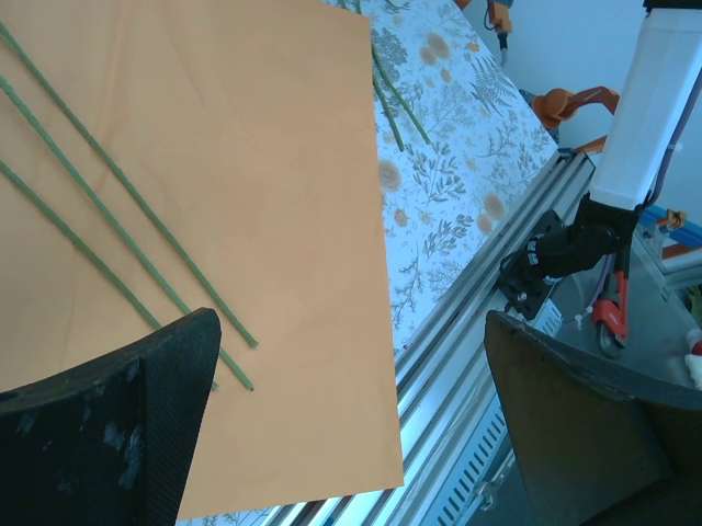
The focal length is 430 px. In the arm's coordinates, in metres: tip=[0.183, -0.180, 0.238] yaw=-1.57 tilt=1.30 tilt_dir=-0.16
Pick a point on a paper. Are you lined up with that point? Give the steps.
Paper: at (233, 106)
Going straight down, the gripper lands at: (208, 383)
Error right in the image ≈ -0.010 m (measured in the arm's xy plane; from this camera angle, the point appears right of the landing spot)
Error up in the image ≈ 0.265 m
Image right, in the arm's axes = (cos(yaw), sin(yaw)) = (cos(-1.57), sin(-1.57)) = (0.001, -1.000)
Image up, in the arm's axes = (-sin(yaw), cos(yaw)) = (1.000, 0.001)
Move = error right * image right + error up * image up = -0.010 * (0.001, -1.000) + 0.265 * (1.000, 0.001) = (0.265, 0.010) m
New position = tip + move = (0.183, -0.180) + (0.265, 0.010) = (0.448, -0.170) m
Length of the move = sqrt(0.265^2 + 0.010^2) = 0.265 m
Lined up (within 0.02 m)? 0.265 >= 0.02, so no
